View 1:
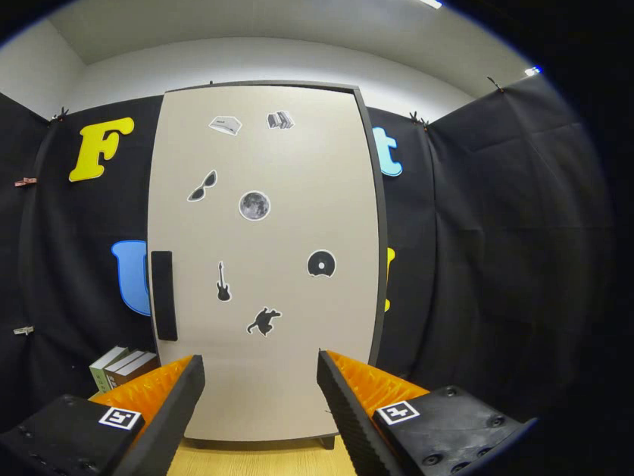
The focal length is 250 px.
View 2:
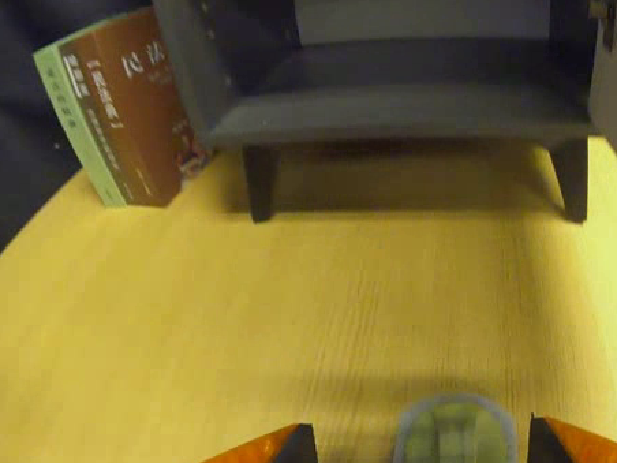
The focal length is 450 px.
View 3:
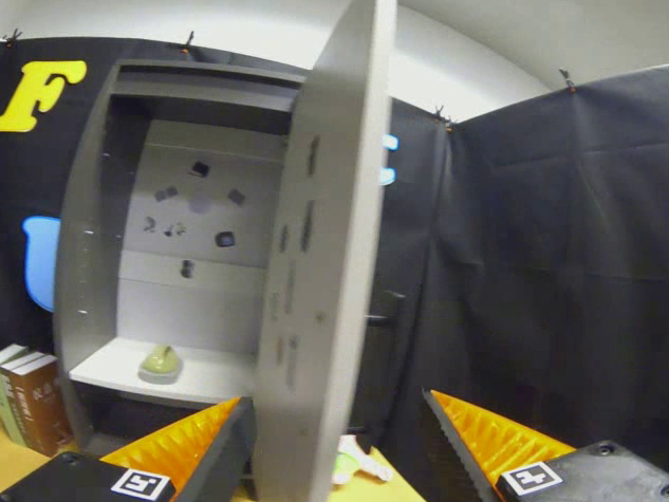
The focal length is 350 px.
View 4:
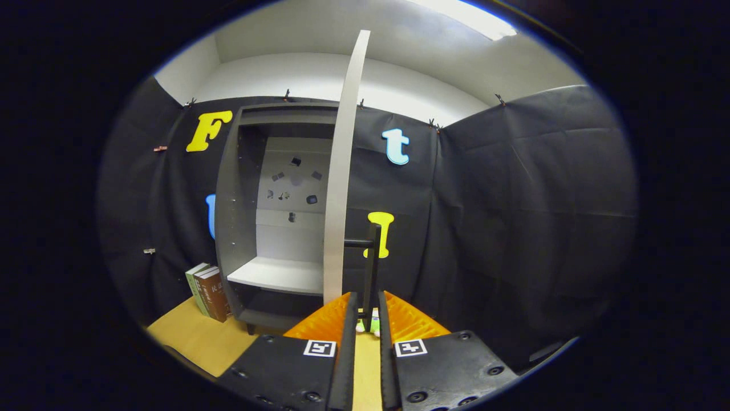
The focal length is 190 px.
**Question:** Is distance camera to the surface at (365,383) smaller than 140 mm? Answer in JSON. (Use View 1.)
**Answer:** {"answer": true}

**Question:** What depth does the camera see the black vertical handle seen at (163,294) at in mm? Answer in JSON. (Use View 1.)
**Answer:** {"answer_mm": 241}

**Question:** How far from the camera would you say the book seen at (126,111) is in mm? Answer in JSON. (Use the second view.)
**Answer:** {"answer_mm": 434}

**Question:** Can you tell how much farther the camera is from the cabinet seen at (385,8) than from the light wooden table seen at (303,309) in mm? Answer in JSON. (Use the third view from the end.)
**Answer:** {"answer_mm": 129}

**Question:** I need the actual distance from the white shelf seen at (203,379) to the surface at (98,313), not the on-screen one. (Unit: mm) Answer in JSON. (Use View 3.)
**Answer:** {"answer_mm": 267}

